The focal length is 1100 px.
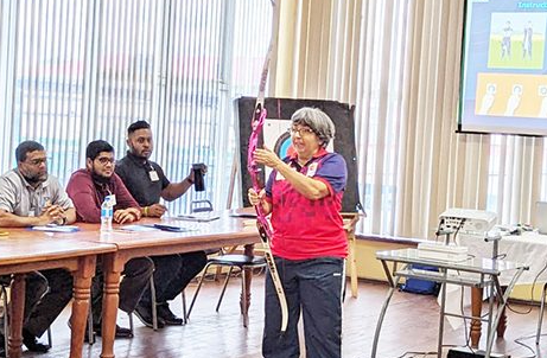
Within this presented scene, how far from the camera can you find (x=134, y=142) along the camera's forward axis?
724cm

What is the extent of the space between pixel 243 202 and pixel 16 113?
1766 mm

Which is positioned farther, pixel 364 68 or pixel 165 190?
pixel 364 68

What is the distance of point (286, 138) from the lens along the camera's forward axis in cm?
826

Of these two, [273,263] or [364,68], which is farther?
[364,68]

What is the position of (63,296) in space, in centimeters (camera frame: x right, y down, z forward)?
(-116, 65, 604)

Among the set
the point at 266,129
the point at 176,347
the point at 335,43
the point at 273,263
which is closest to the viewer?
the point at 273,263

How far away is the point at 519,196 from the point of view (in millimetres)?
9208

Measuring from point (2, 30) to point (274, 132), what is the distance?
7.29 feet

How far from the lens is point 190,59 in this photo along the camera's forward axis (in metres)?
9.14

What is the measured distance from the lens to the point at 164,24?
8804mm

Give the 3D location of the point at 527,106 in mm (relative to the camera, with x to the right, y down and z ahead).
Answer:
(2078, -597, 9054)

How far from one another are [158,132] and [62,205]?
8.42ft

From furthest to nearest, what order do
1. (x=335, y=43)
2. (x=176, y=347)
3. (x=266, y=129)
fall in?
(x=335, y=43), (x=266, y=129), (x=176, y=347)

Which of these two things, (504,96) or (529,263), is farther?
(504,96)

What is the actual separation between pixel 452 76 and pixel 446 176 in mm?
858

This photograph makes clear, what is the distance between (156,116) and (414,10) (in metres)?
2.50

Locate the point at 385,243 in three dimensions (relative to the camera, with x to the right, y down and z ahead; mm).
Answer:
(990, 574, 9792)

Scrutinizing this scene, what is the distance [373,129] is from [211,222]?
3273 millimetres

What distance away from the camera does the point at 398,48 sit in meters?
9.70

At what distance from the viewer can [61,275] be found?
6.10 metres

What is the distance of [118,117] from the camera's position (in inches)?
333

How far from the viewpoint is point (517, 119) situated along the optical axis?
9099 millimetres
